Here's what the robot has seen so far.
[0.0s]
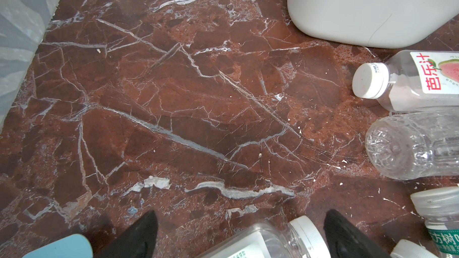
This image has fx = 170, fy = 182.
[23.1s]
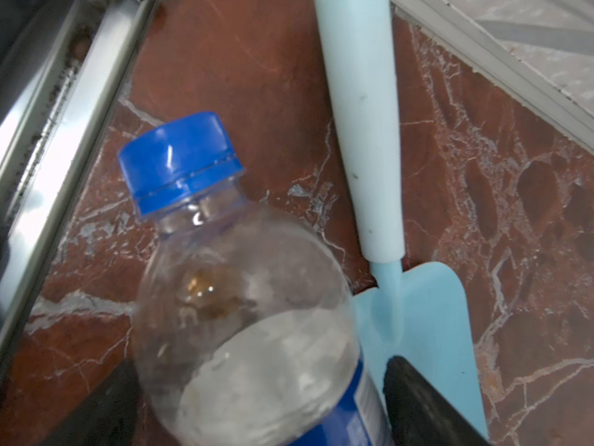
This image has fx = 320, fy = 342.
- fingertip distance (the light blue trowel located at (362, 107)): 9.0cm
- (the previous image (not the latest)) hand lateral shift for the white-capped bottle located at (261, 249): 1.8cm right
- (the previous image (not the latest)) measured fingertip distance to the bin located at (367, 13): 24.6cm
